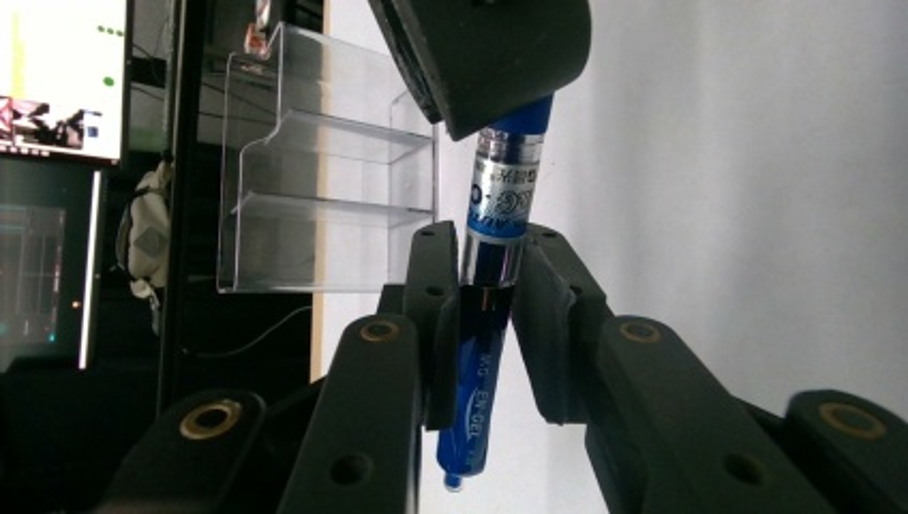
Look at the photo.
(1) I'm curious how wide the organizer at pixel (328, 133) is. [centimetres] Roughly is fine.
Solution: 11 cm wide.
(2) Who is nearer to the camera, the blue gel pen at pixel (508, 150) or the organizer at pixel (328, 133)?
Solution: The blue gel pen is nearer the lens.
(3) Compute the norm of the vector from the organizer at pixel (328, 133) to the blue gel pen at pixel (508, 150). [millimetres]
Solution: Straight line: 170 mm.
